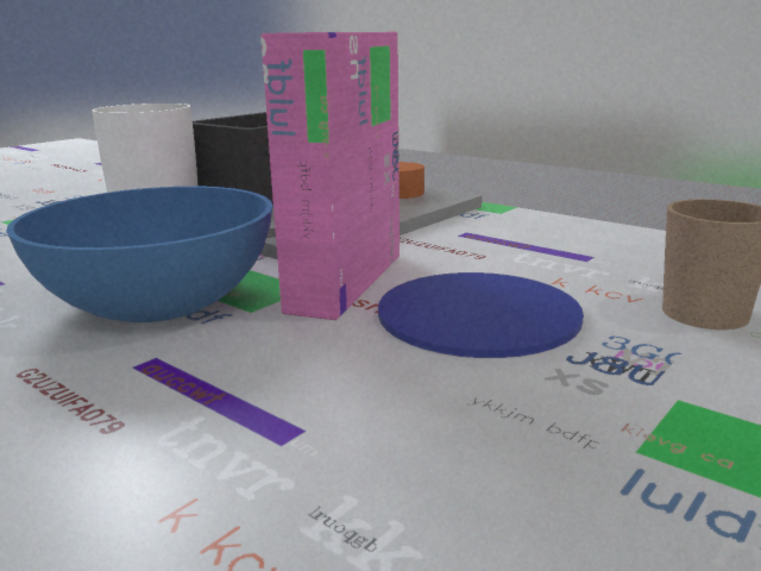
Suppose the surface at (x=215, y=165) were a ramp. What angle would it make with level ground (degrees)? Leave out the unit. 90
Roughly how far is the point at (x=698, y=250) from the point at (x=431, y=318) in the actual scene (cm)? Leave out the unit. 12
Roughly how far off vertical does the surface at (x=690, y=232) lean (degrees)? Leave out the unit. 4
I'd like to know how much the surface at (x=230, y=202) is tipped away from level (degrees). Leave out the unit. 79
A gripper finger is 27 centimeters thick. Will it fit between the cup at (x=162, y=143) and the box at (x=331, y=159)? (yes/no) No.
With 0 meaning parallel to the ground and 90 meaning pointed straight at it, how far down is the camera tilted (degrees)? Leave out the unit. 20
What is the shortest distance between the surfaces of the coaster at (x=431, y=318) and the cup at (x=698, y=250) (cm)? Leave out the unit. 4
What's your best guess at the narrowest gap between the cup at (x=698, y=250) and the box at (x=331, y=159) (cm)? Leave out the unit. 15
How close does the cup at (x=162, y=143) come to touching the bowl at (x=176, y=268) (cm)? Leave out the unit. 10
